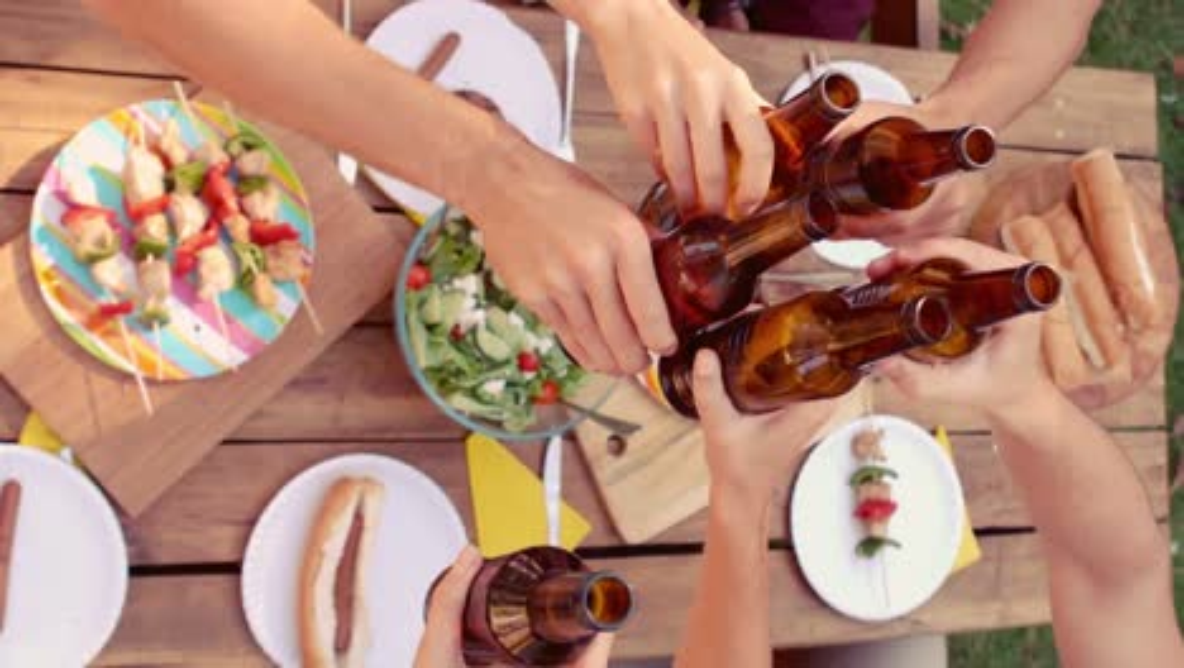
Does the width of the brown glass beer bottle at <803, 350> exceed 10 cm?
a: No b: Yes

a

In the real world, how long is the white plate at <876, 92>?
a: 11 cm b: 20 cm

b

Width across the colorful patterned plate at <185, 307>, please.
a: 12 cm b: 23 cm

b

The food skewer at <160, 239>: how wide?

4 cm

